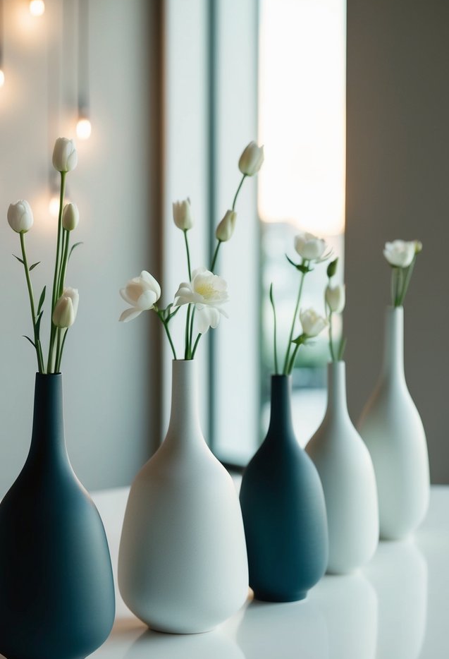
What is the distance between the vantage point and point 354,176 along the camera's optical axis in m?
2.46

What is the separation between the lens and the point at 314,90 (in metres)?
2.95

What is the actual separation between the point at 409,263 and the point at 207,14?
229 cm

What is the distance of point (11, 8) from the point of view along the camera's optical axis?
2.72 m

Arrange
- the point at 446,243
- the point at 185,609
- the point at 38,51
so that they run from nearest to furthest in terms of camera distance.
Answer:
the point at 185,609, the point at 446,243, the point at 38,51

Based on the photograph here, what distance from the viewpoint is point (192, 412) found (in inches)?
33.8

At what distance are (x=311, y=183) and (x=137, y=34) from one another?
2.80 ft

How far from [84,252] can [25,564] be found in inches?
89.8

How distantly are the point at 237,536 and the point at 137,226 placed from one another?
2340mm

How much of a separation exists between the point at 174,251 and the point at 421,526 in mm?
1979

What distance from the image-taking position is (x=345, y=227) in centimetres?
248

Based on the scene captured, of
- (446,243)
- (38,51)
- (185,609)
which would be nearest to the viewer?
(185,609)

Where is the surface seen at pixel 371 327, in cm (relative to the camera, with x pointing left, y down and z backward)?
(-42, -1, -242)

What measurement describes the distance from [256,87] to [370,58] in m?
0.85

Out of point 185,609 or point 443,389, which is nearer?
point 185,609

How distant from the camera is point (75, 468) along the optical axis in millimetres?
2915

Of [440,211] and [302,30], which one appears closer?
[440,211]

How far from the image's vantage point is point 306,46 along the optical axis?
296 centimetres

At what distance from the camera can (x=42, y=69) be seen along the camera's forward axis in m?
2.81

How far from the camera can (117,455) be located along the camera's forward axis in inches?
121

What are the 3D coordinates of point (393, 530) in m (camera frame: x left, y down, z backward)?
(-0.25, 0.29, -1.23)

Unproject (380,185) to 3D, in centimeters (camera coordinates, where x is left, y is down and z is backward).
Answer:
(-44, -41, -240)

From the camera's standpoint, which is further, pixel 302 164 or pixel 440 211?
pixel 302 164
